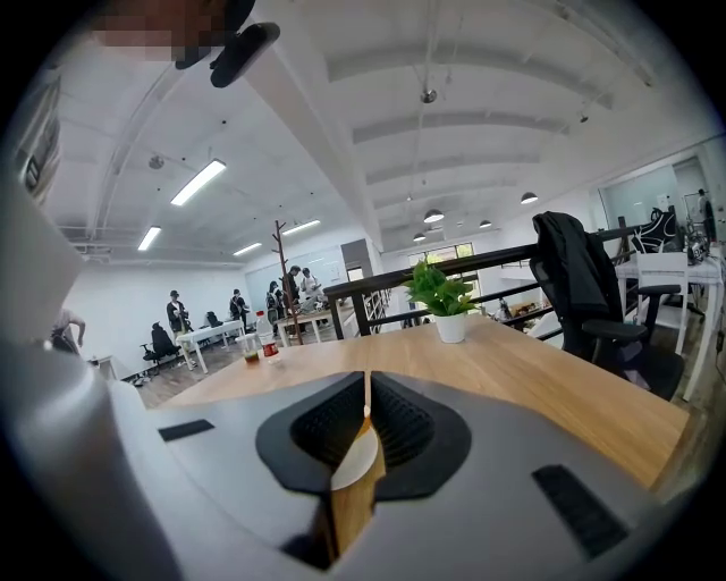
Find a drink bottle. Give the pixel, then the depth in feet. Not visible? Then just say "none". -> (x=269, y=337), 2.1 feet
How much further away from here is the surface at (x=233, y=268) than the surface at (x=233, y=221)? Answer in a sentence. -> Subtracting the depth of the surface at (x=233, y=221) from that of the surface at (x=233, y=268) gives 5.2 feet.
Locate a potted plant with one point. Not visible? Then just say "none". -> (x=442, y=295)
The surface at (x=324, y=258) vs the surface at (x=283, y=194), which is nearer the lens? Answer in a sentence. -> Of the surface at (x=324, y=258) and the surface at (x=283, y=194), nearest the camera position is the surface at (x=283, y=194).
